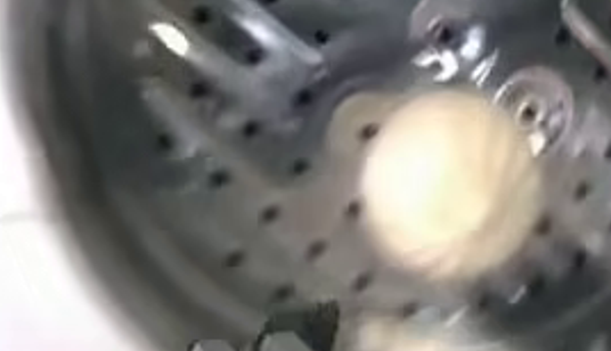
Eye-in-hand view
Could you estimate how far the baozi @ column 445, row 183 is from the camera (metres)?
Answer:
0.282m
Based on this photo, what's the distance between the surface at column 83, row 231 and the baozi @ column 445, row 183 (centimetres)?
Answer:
12.6cm
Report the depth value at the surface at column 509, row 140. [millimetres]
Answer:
283mm
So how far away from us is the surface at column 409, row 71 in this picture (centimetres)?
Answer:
30.8cm
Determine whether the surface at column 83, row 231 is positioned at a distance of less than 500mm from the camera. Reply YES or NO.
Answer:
YES
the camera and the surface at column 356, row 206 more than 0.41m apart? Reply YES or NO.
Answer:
NO
